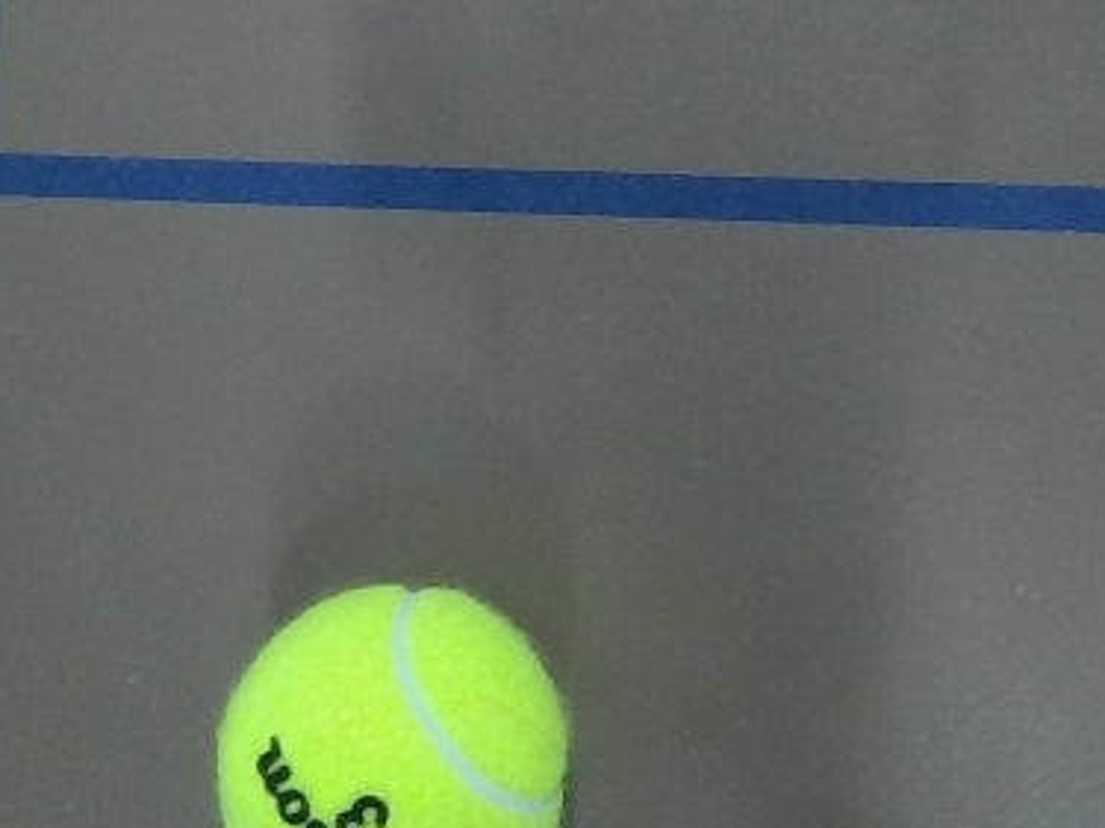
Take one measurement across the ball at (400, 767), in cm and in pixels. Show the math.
Physical size ~ 6.5 cm
Opposite edges: (219, 767), (564, 767)
Apparent size = 564 - 219 = 345 px
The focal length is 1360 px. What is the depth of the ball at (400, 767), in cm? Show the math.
Depth = focal length * physical size / apparent size = 1360 * 6.5 / 345 = 25.6 cm
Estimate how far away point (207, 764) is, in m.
0.317
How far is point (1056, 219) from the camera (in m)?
0.299
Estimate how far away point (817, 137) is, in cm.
30.3
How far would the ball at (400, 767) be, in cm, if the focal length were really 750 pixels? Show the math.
Depth = focal length * physical size / apparent size = 750 * 6.5 / 345 = 14.1 cm
